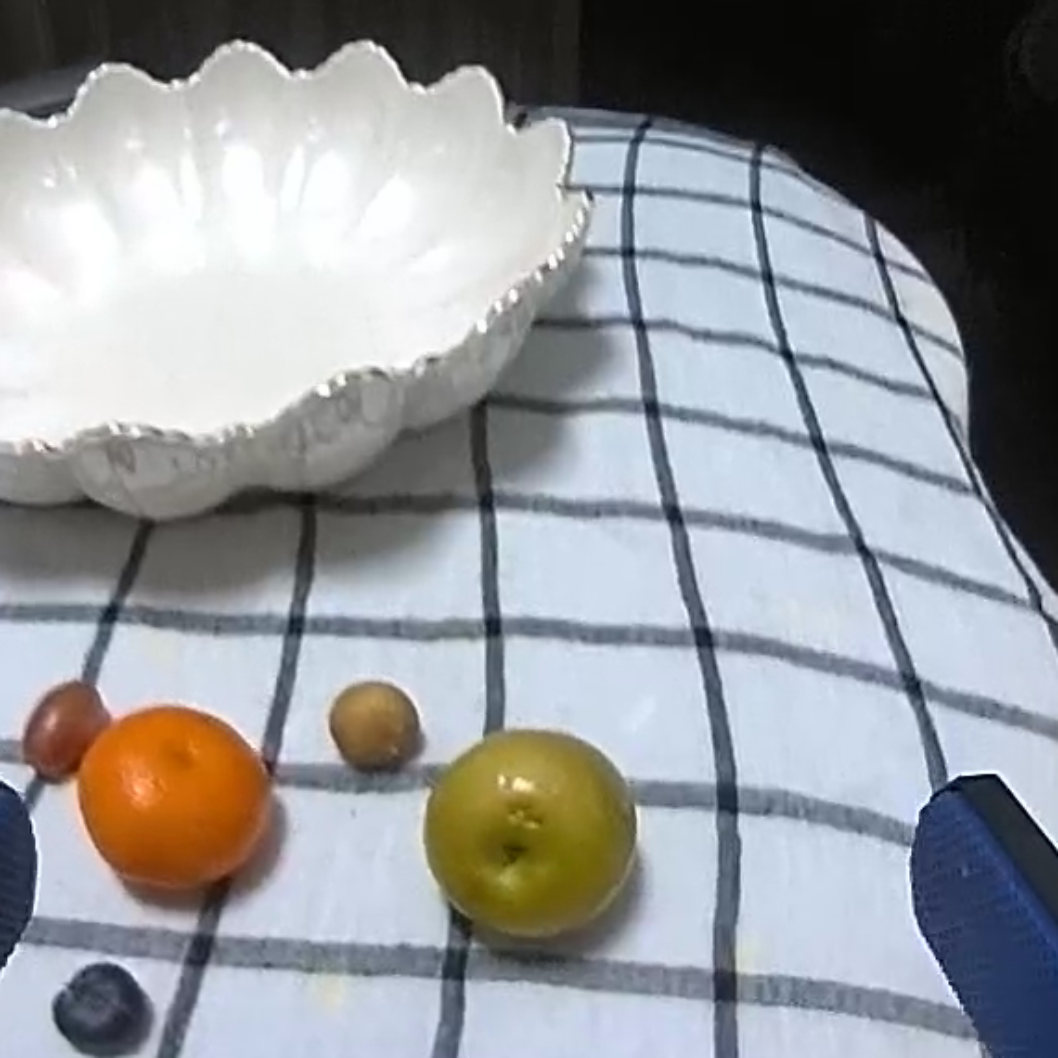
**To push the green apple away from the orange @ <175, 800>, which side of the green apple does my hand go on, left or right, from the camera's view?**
Left

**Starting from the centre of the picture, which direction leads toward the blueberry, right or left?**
Left

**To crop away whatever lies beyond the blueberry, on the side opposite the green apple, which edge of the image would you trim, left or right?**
Left

